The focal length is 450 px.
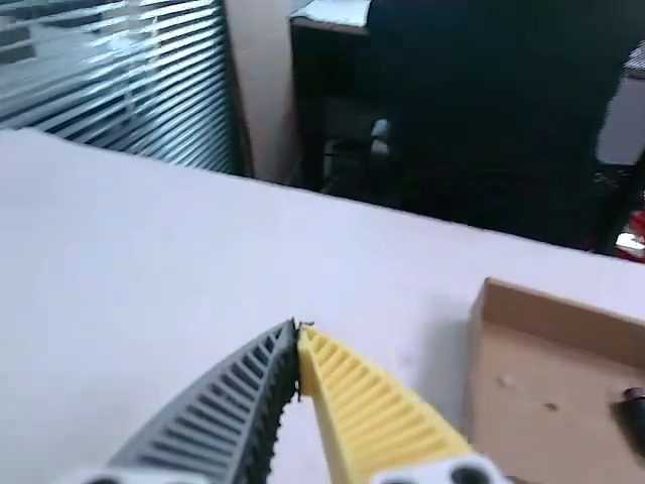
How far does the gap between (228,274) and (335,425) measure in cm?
31.9

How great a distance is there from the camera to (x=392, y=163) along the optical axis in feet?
2.475

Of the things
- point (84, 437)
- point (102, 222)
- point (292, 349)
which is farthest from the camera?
point (102, 222)

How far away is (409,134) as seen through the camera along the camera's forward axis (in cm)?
72.2

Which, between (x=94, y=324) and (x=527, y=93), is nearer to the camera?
(x=94, y=324)

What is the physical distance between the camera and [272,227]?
0.481m

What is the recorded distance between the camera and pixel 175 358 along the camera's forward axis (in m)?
0.316

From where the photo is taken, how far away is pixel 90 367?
292 millimetres

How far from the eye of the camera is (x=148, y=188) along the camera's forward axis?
0.474 meters

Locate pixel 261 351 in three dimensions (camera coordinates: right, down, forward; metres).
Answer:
(-0.015, 0.027, 0.115)

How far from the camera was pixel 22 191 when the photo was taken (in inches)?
16.23

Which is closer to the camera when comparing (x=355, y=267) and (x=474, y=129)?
(x=355, y=267)

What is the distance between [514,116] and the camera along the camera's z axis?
2.177 feet

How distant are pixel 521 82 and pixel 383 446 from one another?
66.3cm

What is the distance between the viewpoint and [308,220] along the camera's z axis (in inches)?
20.13

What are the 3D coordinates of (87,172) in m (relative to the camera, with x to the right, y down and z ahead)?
(-0.239, -0.072, 0.464)

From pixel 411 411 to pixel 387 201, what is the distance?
0.711m

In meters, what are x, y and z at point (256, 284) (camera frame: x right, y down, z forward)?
(-0.058, 0.036, 0.400)

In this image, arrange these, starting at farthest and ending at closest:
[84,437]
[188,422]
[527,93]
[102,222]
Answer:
1. [527,93]
2. [102,222]
3. [84,437]
4. [188,422]

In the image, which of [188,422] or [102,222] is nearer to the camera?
[188,422]

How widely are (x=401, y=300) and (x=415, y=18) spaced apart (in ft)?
1.372

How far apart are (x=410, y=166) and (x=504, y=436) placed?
1.668ft

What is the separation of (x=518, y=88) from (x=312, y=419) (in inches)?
21.67
